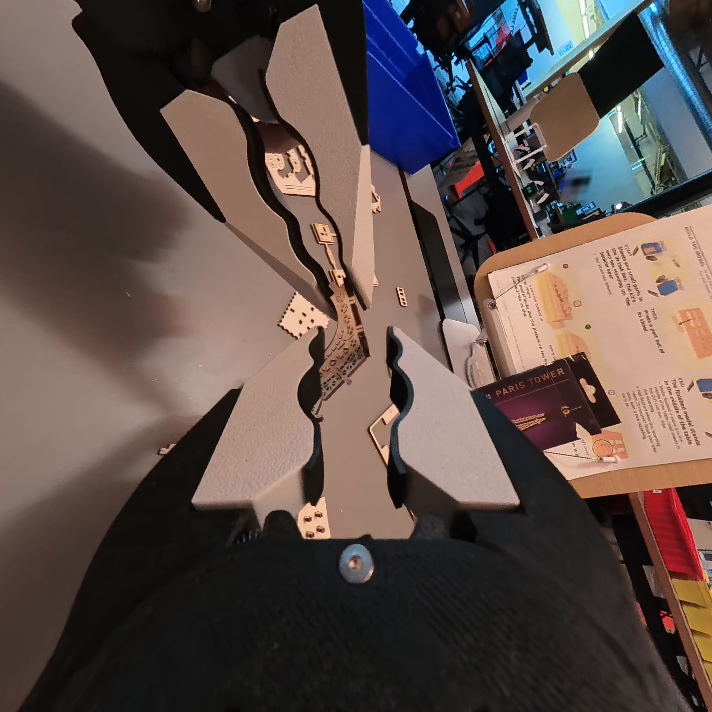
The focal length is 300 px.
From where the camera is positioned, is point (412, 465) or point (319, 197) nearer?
point (412, 465)

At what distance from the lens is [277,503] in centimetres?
6.6

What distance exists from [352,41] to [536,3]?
5767 millimetres

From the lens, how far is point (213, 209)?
4.78 inches

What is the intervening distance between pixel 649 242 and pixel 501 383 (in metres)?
0.259

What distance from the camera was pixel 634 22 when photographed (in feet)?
4.009

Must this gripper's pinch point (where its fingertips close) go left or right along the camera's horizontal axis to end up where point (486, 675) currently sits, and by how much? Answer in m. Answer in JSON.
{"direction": "right", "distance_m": 0.017}

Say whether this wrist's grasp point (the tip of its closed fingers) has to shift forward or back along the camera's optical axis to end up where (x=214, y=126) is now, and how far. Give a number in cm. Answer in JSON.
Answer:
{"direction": "back", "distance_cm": 4.3}

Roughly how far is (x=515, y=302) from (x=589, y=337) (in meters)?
0.100

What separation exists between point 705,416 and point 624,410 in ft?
0.255

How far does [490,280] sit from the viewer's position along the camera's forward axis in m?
0.411

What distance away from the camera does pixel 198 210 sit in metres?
0.254

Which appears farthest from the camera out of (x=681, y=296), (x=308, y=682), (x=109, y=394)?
(x=681, y=296)

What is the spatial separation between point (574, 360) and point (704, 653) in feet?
5.953

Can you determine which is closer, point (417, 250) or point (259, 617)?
point (259, 617)

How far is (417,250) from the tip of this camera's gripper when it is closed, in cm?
44.0

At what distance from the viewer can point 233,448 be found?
0.241 feet

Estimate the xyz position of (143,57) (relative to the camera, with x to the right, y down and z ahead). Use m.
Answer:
(-0.072, -0.102, 0.102)

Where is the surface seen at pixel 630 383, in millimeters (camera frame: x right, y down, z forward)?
(340, 35, 369)

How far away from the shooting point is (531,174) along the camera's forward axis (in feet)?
6.232

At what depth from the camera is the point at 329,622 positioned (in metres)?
0.043

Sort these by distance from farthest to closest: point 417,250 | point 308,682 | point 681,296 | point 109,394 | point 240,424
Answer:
point 417,250
point 681,296
point 109,394
point 240,424
point 308,682

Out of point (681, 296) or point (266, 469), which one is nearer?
point (266, 469)

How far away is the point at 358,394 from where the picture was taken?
327 millimetres

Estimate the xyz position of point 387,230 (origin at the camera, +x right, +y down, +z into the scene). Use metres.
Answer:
(0.051, -0.203, 0.482)

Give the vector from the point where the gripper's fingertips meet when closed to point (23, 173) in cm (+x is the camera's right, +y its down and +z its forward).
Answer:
(-19.9, -9.5, 2.7)

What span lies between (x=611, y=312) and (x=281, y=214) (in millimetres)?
441
